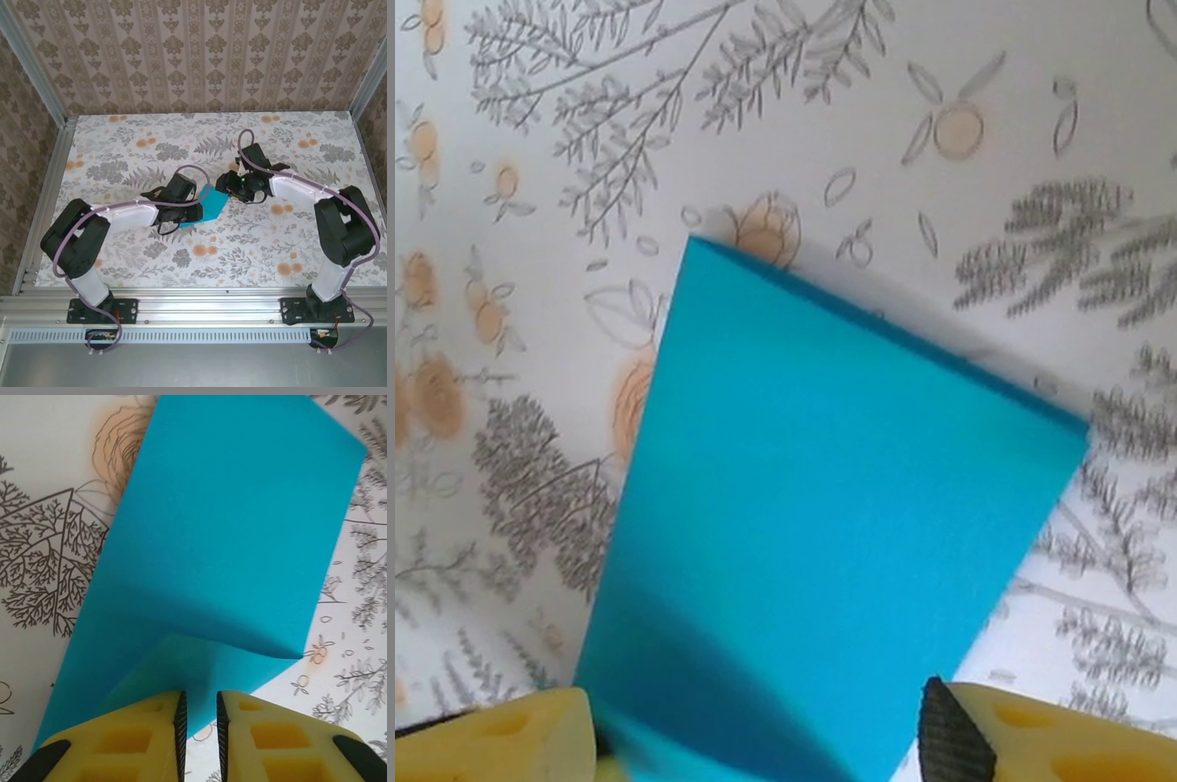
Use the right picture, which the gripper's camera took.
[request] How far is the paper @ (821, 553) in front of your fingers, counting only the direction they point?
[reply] Approximately 6.6 cm.
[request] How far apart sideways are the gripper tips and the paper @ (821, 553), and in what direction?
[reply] 1.5 cm to the right.
